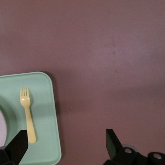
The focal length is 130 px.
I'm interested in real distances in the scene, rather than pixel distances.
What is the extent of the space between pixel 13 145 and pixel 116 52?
312 mm

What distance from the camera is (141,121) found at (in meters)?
0.380

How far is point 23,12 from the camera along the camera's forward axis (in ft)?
1.070

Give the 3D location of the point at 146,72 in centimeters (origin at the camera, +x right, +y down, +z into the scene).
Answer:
(17.1, -2.8, 36.3)

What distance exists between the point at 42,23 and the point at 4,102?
9.15 inches

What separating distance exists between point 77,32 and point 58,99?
18.5 centimetres

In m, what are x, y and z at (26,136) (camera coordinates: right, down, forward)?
(-0.062, 0.060, 0.144)

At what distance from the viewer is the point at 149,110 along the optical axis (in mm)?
377

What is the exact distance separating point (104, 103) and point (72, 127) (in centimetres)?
11.1

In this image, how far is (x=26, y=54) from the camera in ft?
1.113

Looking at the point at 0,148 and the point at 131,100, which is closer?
the point at 0,148

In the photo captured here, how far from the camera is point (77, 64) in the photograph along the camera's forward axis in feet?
1.149

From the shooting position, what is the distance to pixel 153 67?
0.363 m

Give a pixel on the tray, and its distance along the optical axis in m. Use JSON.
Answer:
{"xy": [46, 113], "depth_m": 0.359}

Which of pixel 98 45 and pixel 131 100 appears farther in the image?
pixel 131 100

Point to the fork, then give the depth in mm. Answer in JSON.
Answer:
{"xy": [27, 113], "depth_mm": 354}

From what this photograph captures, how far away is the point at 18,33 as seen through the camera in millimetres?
332

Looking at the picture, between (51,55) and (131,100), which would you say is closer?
(51,55)

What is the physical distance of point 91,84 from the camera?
14.13 inches
